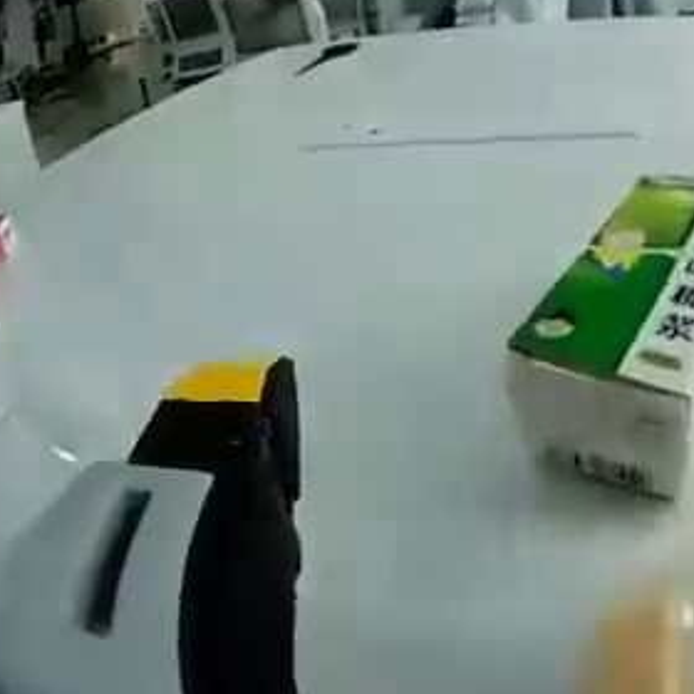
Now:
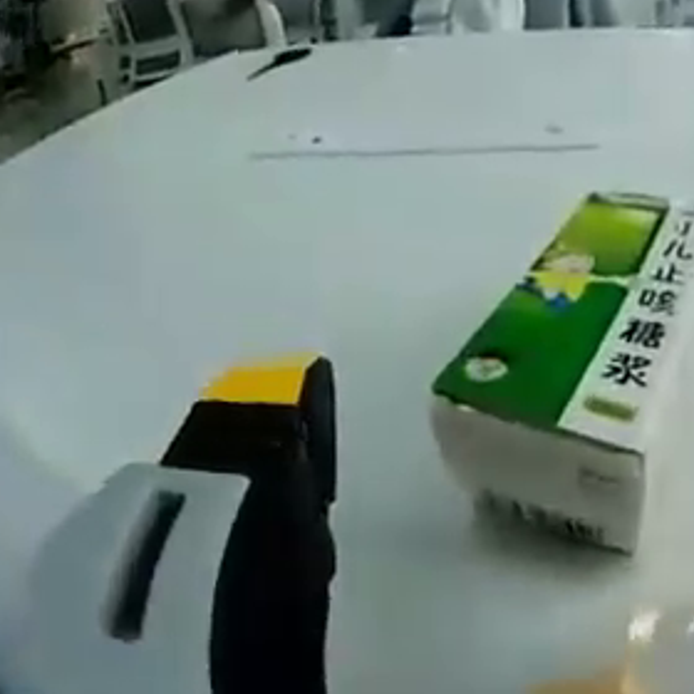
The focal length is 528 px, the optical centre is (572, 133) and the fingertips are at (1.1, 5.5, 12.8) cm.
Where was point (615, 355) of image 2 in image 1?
[665, 315]
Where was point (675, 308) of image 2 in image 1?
out of view
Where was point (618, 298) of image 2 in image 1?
[667, 267]
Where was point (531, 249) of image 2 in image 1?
[587, 228]
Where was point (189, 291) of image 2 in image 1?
[252, 277]
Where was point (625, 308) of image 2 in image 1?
[674, 276]
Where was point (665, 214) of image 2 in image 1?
out of view
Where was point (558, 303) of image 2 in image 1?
[616, 271]
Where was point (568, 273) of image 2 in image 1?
[623, 247]
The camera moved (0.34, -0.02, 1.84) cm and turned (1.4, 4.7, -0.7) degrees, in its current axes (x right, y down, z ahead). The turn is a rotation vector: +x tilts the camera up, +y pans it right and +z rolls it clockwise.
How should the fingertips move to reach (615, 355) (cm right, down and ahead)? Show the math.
In image 1: (665, 315)
Lens distortion: too large to triangulate
Estimated depth ≈ 11.9 cm
Right of the camera ≈ 1.0 cm
Down from the camera ≈ 5.3 cm
Offset = (right, down, depth) - fingertips = (1.0, 5.3, 11.9) - (1.1, 5.5, 12.8) = (-0.1, -0.2, -0.9) cm
Between the fingers? yes
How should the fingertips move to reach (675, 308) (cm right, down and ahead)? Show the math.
In image 1: out of view, so can't triangulate
Estimated depth ≈ 13.5 cm
Right of the camera ≈ 2.8 cm
Down from the camera ≈ 4.7 cm
Offset = (right, down, depth) - fingertips = (2.8, 4.7, 13.5) - (1.1, 5.5, 12.8) = (1.7, -0.8, 0.7) cm
Between the fingers? maybe
